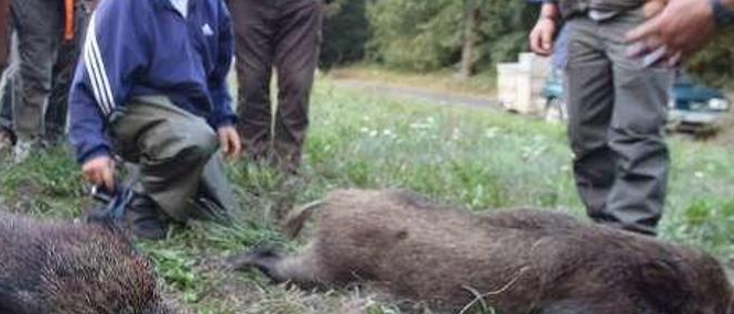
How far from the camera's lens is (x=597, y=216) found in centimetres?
572

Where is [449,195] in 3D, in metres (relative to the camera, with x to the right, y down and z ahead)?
(0.50, 0.24, 6.64)

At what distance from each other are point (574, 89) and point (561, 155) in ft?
17.7

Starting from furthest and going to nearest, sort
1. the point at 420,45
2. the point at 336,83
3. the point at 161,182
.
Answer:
the point at 420,45 → the point at 336,83 → the point at 161,182

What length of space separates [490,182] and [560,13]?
1.84 meters

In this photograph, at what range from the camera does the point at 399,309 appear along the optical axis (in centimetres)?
422

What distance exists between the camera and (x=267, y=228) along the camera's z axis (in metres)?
5.31

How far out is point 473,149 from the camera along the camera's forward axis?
984 cm

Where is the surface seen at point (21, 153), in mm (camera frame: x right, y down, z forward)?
(-2134, -17, 6336)

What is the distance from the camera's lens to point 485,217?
15.1ft

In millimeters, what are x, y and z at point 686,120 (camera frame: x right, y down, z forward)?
(6119, -715, 21140)

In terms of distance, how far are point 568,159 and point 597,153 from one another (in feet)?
16.5

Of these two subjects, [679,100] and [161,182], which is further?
[679,100]

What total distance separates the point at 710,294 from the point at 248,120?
3509 millimetres

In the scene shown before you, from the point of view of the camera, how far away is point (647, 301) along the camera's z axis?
408 cm

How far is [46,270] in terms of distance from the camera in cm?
277

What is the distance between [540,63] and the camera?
23.9m

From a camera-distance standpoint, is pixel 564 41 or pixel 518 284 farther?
pixel 564 41

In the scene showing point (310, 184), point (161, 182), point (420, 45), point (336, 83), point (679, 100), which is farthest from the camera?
point (420, 45)

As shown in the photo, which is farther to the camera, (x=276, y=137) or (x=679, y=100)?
(x=679, y=100)

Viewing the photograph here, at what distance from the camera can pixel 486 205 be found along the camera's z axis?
21.3 ft

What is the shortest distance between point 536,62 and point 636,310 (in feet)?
65.5

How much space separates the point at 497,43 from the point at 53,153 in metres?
32.1
